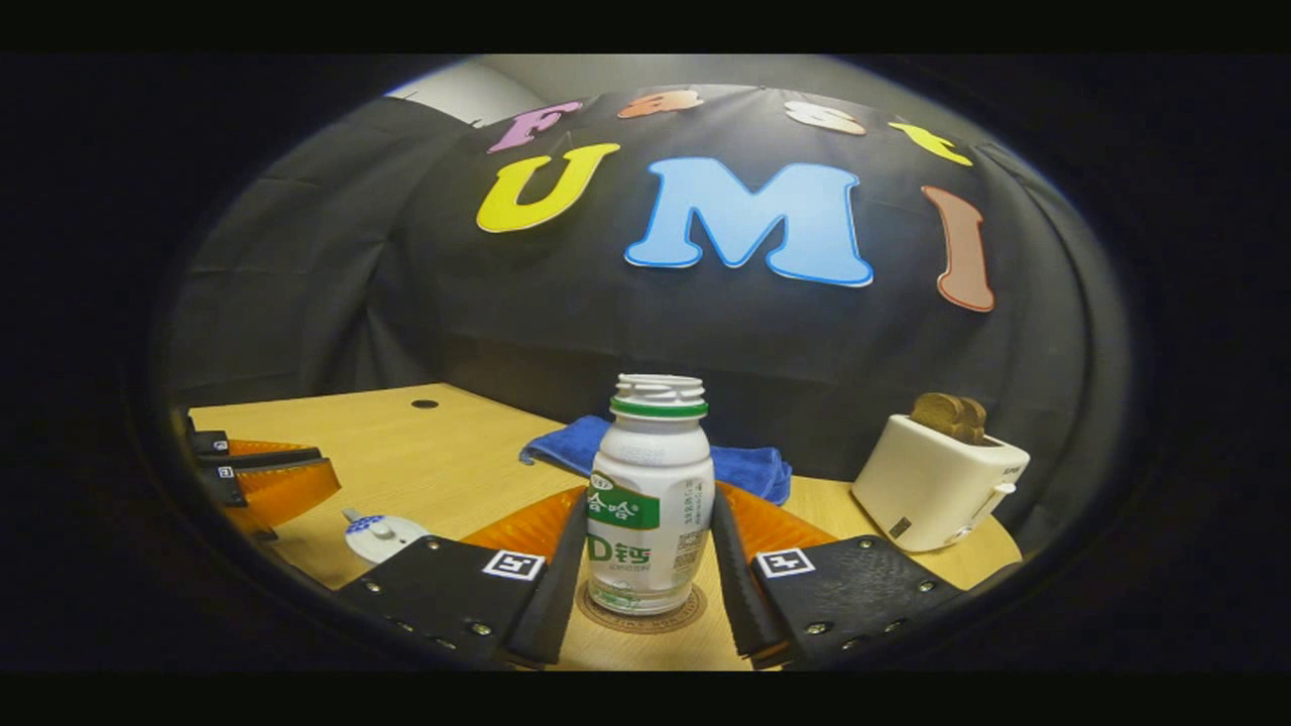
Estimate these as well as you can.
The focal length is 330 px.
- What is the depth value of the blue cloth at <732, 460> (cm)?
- I'd say 44 cm.
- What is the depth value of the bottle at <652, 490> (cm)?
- I'd say 12 cm.
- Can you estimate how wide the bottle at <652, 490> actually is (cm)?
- 5 cm, roughly.
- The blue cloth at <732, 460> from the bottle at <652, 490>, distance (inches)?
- approx 14 in
